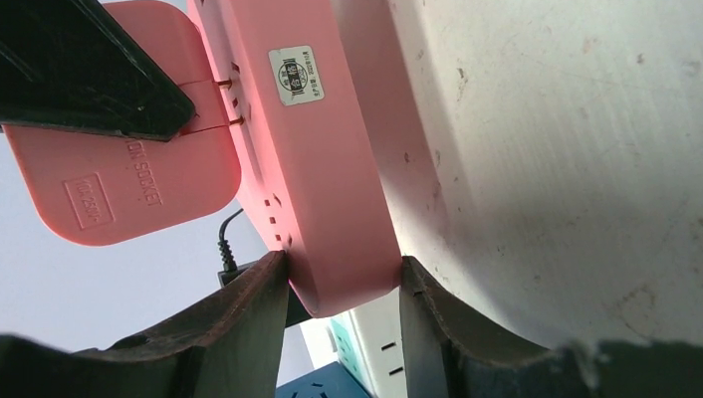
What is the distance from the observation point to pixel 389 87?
0.16m

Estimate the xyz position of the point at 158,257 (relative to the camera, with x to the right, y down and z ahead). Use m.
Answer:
(-0.266, 0.081, 0.597)

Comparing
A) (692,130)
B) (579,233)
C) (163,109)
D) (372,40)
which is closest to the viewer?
(692,130)

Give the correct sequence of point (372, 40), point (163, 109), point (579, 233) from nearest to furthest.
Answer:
point (579, 233), point (163, 109), point (372, 40)

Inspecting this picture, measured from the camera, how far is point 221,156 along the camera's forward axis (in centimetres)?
12.9

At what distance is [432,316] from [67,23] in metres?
0.11

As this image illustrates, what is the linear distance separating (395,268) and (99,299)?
564 mm

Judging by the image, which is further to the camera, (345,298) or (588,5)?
(345,298)

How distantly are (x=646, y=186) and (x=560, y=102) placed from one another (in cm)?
2.5

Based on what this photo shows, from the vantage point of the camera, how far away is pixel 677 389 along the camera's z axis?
31mm

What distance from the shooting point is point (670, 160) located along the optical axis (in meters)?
0.07

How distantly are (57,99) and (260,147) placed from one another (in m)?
0.05

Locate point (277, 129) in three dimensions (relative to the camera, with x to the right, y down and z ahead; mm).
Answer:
(-20, -19, 121)

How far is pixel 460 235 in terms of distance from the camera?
145 mm

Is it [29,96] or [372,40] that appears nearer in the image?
[29,96]

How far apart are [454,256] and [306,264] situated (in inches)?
2.20

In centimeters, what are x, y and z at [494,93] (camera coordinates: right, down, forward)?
(3.7, -2.7, 11.1)

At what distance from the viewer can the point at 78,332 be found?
549 millimetres

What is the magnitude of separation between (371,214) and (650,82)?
7.6 centimetres

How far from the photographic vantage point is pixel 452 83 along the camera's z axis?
12.5 centimetres

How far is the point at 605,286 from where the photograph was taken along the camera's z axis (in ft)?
0.31

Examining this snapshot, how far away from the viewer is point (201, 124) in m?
0.13

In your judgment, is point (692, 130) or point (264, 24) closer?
point (692, 130)
